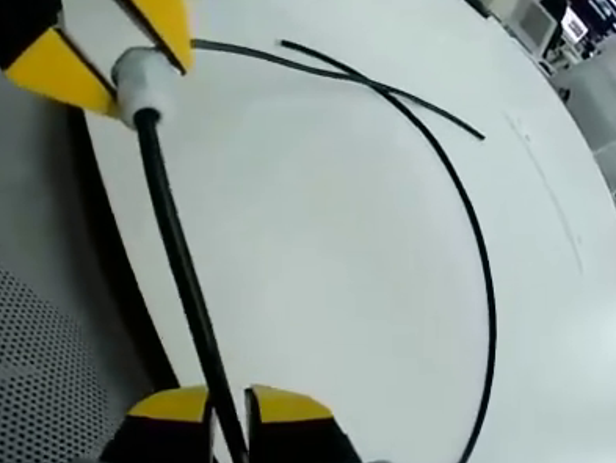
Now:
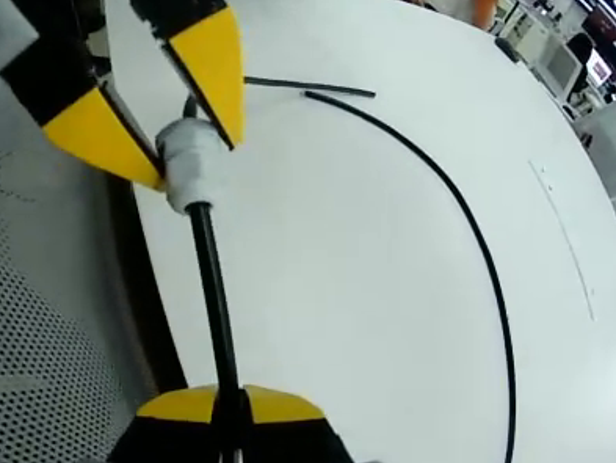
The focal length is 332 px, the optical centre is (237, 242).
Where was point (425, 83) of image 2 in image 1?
[394, 39]
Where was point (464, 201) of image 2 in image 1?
[443, 151]
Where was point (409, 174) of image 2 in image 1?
[383, 130]
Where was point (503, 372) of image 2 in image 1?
[497, 326]
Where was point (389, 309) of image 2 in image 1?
[372, 268]
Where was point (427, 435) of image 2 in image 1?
[423, 395]
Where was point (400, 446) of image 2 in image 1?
[397, 408]
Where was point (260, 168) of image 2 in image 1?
[227, 134]
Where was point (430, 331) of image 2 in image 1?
[417, 288]
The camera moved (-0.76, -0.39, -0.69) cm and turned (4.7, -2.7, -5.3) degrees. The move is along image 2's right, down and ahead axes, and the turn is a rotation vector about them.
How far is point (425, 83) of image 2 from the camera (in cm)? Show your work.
Same point in image 1: (394, 39)
Lens distortion: too large to triangulate
Estimated depth ≈ 37.1 cm
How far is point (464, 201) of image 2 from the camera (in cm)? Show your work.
Same point in image 1: (443, 151)
Lens distortion: too large to triangulate
Estimated depth ≈ 28.6 cm
